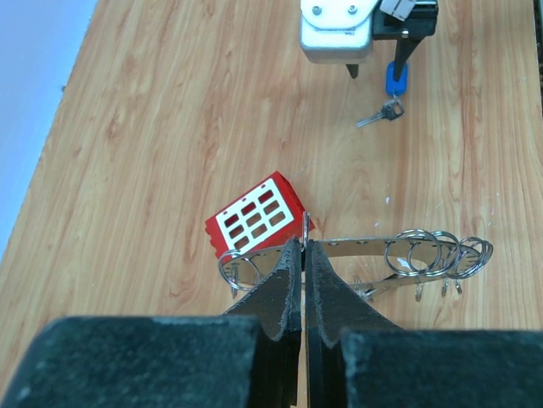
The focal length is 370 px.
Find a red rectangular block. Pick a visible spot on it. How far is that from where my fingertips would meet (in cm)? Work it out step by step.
Where the fingertips would meet: at (304, 248), depth ≈ 14.9 cm
Red rectangular block: at (256, 219), depth ≈ 37.3 cm
Forward = object depth − fingertip depth = 37.3 − 14.9 = 22.4 cm
Right of the fingertips ≈ -5.0 cm
Down from the fingertips ≈ -0.2 cm
Distance = √(forward² + right² + down²) = √(22.4² + (-5.0)² + (-0.2)²) = 23.0 cm
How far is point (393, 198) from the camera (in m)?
0.364
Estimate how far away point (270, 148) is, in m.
0.438
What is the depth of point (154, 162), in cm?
50.0
